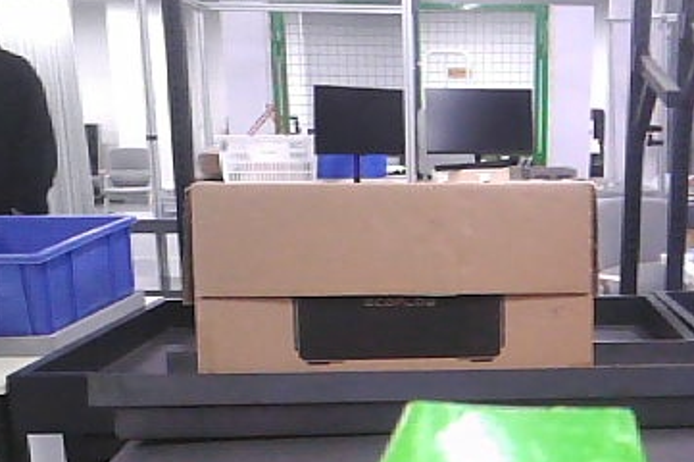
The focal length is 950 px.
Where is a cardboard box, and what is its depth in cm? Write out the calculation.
Location: (364, 276)
Opposite edges: (195, 278), (593, 275)
Apparent span = √((593 - 195)² + (278 - 275)²) = 398 px
Physical span ≈ 44.4 cm
Depth = focal length · physical span / apparent span = 950 · 44.4 / 398 = 106.0 cm
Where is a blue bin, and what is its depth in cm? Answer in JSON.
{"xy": [25, 276], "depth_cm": 158.5}
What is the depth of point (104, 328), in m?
1.68
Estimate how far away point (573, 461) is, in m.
0.10
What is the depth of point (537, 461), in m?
0.10
